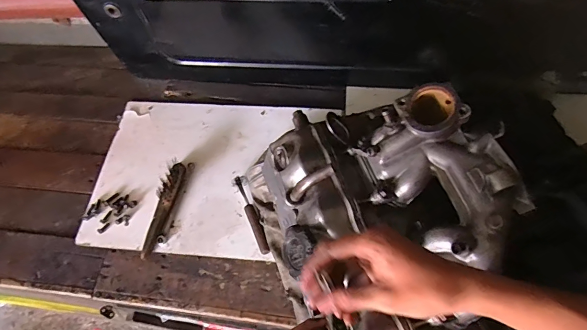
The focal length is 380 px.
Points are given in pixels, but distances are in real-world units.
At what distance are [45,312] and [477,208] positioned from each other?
1.48 meters

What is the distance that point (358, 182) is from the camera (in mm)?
484

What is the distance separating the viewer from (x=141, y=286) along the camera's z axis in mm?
726

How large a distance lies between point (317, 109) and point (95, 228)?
1.757 ft

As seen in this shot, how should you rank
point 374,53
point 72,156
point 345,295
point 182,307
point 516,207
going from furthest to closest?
point 72,156 → point 374,53 → point 182,307 → point 516,207 → point 345,295

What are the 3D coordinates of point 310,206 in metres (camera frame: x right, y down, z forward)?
(0.021, 0.050, 0.461)

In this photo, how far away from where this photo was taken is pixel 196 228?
77.0 cm

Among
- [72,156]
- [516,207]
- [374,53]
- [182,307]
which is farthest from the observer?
[72,156]

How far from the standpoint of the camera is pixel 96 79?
3.169 feet

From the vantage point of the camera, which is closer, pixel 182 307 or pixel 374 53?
pixel 182 307

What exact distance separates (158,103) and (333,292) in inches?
28.87

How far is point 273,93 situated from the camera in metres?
0.95

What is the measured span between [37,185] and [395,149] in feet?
2.60

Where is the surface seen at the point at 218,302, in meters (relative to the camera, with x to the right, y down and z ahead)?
(-0.140, 0.254, 0.713)

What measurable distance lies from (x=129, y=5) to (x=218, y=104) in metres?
0.27

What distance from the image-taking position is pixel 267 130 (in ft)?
2.80

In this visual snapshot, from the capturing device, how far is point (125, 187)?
2.685 ft

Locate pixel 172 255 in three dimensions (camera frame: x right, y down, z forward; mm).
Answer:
(-236, 177, 749)

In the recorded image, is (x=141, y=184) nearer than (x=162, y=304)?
No

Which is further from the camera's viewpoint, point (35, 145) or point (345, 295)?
point (35, 145)

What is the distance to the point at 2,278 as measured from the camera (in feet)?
2.48

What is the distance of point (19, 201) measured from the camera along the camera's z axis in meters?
0.83

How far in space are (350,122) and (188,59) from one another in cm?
39.3
